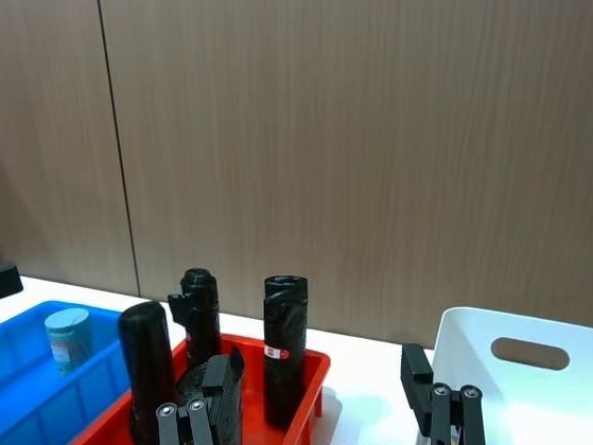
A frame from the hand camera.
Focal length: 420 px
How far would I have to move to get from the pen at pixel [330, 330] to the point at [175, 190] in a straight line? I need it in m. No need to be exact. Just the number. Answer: not in frame
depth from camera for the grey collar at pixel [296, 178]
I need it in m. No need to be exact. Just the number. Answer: not visible
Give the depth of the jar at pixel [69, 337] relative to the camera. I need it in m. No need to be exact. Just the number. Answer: 0.51
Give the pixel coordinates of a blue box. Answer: [11, 395]
